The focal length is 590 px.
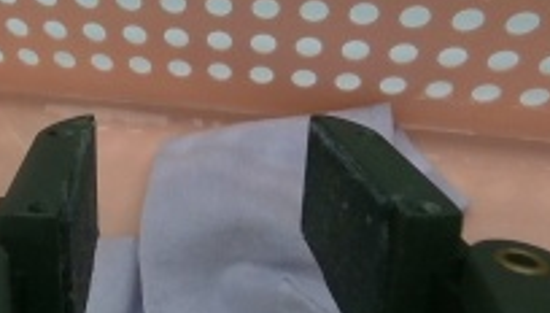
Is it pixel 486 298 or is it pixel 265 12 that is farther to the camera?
pixel 265 12

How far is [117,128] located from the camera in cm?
22.1

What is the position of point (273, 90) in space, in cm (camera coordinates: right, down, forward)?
(-0.1, -2.4, 21.7)

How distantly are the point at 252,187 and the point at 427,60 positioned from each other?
7.0 centimetres

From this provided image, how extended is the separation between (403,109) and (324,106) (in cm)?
2.7

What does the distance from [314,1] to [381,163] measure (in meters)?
0.106

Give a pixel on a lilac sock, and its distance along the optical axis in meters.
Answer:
[233,254], 0.178 meters

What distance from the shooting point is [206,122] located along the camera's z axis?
0.736 feet

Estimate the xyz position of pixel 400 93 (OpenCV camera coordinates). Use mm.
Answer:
(42, -22, 215)

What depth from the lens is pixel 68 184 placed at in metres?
0.078

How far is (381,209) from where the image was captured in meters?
0.080

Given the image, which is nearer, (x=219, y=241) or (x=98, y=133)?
(x=219, y=241)

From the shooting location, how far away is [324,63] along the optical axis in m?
0.205

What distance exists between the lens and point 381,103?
215 millimetres

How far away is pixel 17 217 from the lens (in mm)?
68

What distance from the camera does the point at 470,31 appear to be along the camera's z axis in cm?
19.1

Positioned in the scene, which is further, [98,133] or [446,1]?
[98,133]

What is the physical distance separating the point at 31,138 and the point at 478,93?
16.2 centimetres
